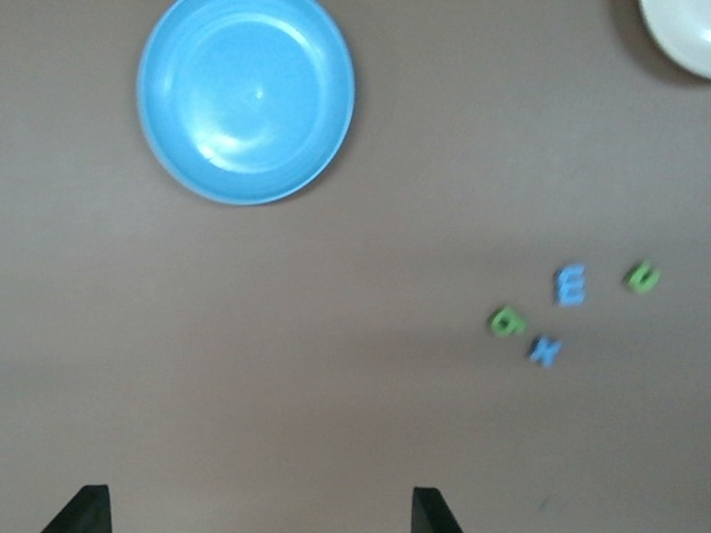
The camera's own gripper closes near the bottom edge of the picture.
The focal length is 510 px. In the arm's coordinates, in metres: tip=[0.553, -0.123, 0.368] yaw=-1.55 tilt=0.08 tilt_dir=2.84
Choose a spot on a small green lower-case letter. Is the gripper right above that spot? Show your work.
Small green lower-case letter: pixel (504, 322)
Where the gripper would land: (293, 321)
Gap right in the image ≈ 0.220 m
Gap up in the image ≈ -0.005 m
Image right, in the arm's axes = (cos(yaw), sin(yaw)) = (cos(-1.55), sin(-1.55)) = (0.021, -1.000)
Image up, in the arm's axes = (-sin(yaw), cos(yaw)) = (1.000, 0.021)
Move = gap right × image right + gap up × image up = 0.220 × (0.021, -1.000) + (-0.005) × (1.000, 0.021) = (0.000, -0.220) m
New position = tip + move = (0.553, -0.123) + (0.000, -0.220) = (0.553, -0.343) m
Length of the move = √(0.000² + (-0.220)²) = 0.220 m
Lined up (within 0.02 m)? 0.220 ≥ 0.02, so no
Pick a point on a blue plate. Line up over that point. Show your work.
Blue plate: pixel (246, 79)
Where the gripper would land: (293, 321)
Gap right in the image ≈ -0.040 m
Gap up in the image ≈ 0.236 m
Image right, in the arm's axes = (cos(yaw), sin(yaw)) = (cos(-1.55), sin(-1.55)) = (0.021, -1.000)
Image up, in the arm's axes = (-sin(yaw), cos(yaw)) = (1.000, 0.021)
Move = gap right × image right + gap up × image up = -0.040 × (0.021, -1.000) + 0.236 × (1.000, 0.021) = (0.235, 0.045) m
New position = tip + move = (0.553, -0.123) + (0.235, 0.045) = (0.788, -0.078) m
Length of the move = √(0.235² + 0.045²) = 0.239 m
Already lined up (within 0.02 m)? 0.239 ≥ 0.02, so no
